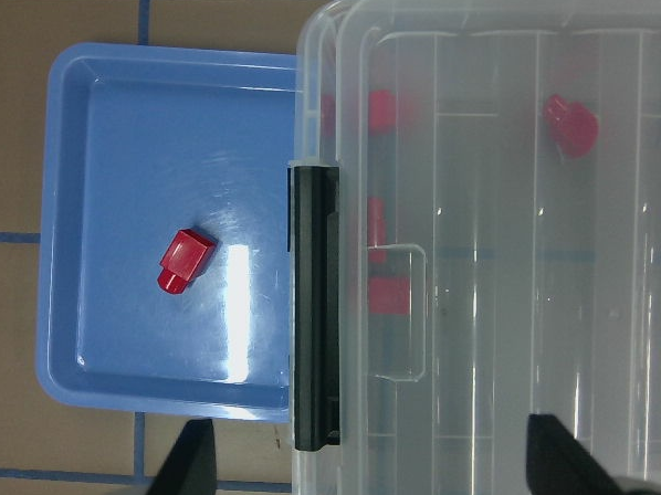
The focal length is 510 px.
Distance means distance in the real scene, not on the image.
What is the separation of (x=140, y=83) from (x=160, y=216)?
12.5cm

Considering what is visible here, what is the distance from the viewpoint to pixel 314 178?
1.000ft

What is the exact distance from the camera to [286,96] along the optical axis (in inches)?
18.75

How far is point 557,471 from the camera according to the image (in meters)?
0.126

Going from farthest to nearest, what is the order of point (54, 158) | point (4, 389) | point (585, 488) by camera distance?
point (4, 389) → point (54, 158) → point (585, 488)

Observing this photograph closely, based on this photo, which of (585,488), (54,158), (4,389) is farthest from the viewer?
(4,389)

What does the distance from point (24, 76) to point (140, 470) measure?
0.397 metres

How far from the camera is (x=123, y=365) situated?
19.59 inches

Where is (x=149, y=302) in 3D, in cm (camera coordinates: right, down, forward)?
(-17.4, 5.3, 49.2)

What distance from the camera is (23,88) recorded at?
0.485 metres

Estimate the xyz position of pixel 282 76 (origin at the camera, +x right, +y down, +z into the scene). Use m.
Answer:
(-0.043, -0.152, 0.456)

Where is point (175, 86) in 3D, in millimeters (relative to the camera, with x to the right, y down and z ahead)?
(-145, -151, 478)

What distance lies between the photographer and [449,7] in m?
0.297

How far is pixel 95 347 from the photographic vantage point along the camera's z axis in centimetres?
49.7

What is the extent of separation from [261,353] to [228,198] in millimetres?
151

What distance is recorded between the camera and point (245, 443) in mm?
499

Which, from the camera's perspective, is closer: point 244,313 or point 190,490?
point 190,490

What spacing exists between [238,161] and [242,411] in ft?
0.759

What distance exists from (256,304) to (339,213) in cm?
20.8

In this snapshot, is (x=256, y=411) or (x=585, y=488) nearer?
(x=585, y=488)

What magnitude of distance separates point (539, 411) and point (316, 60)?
28.6 centimetres

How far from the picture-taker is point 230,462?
501 mm
